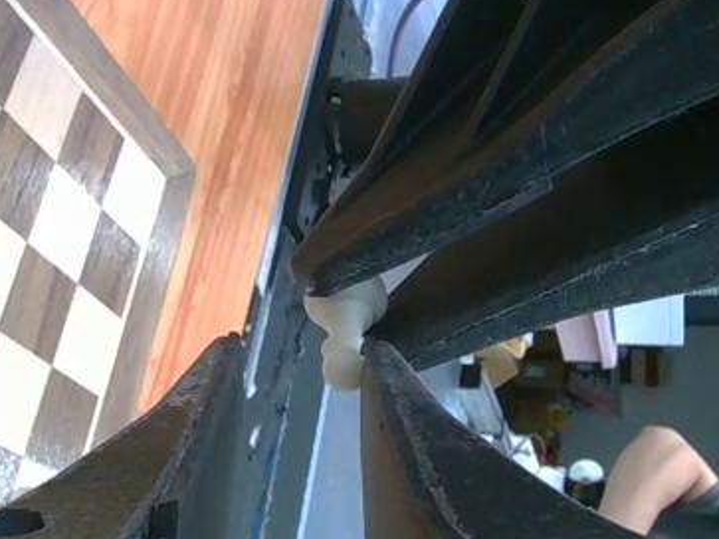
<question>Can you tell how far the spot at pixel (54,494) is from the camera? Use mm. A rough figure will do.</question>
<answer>about 79 mm</answer>
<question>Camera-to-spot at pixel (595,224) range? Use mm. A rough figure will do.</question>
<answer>about 153 mm</answer>
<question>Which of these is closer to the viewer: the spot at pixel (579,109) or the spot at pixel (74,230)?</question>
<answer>the spot at pixel (579,109)</answer>
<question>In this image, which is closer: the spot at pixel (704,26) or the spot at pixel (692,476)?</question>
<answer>the spot at pixel (704,26)</answer>
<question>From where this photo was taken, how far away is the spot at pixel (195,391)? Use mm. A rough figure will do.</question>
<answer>about 111 mm</answer>
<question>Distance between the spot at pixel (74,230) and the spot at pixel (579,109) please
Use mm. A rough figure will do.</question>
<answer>about 207 mm</answer>
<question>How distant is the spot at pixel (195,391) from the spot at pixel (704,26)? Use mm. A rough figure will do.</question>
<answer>about 88 mm</answer>
